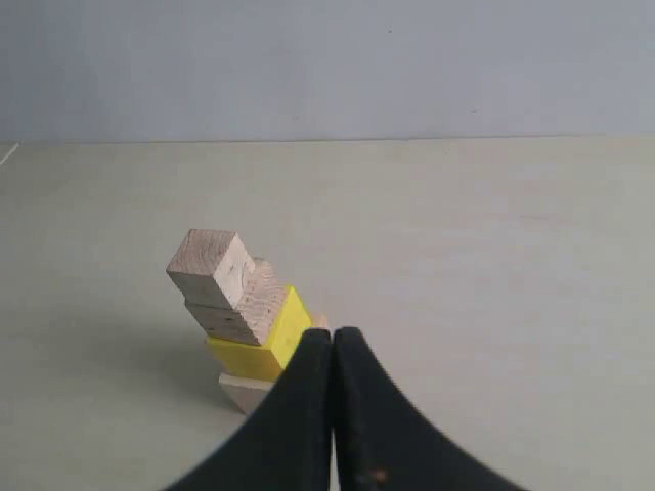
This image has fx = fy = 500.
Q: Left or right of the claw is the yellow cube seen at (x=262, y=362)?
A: Left
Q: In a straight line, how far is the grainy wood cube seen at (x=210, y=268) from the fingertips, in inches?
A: 8.8 inches
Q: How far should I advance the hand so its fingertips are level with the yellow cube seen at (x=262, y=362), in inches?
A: 9.4 inches
